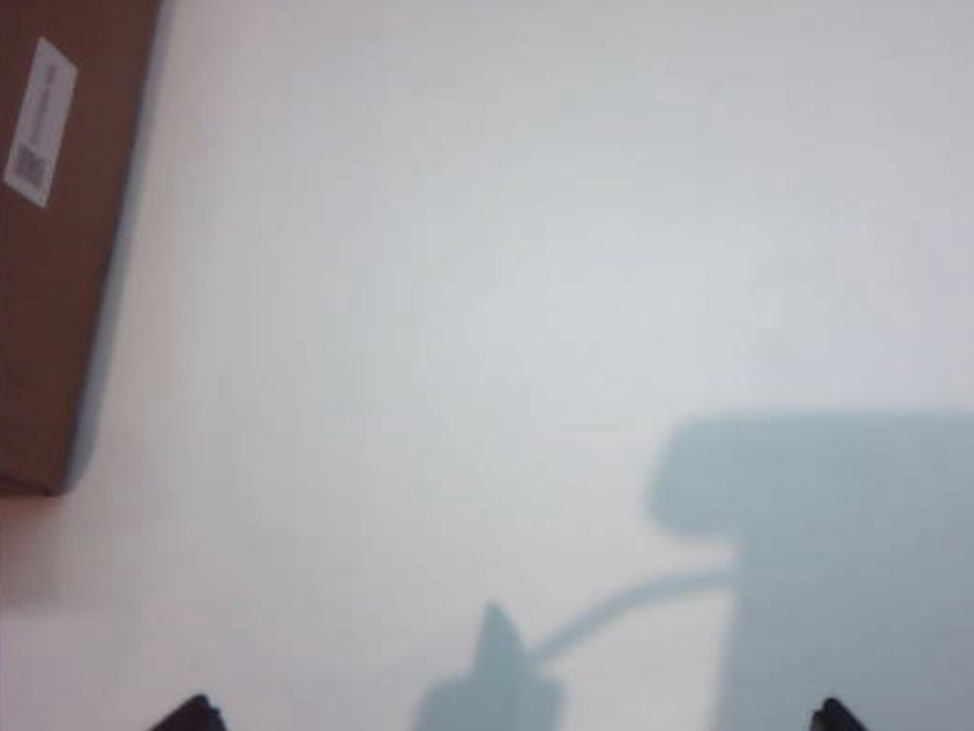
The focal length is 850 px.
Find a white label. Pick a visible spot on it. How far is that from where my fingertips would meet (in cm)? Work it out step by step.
Where the fingertips would meet: at (522, 730), depth ≈ 9.6 cm
White label: at (40, 122), depth ≈ 21.4 cm
Ahead = object depth - fingertip depth = 21.4 - 9.6 = 11.8 cm
Right of the fingertips ≈ -13.2 cm
Down from the fingertips ≈ -10.7 cm
Straight-line distance = sqrt(ahead^2 + right^2 + down^2) = sqrt(11.8^2 + (-13.2)^2 + (-10.7)^2) = 20.7 cm
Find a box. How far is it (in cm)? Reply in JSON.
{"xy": [58, 234], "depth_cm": 21.7}
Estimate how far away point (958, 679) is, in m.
0.169
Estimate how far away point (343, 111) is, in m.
0.244
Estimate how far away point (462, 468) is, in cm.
20.2
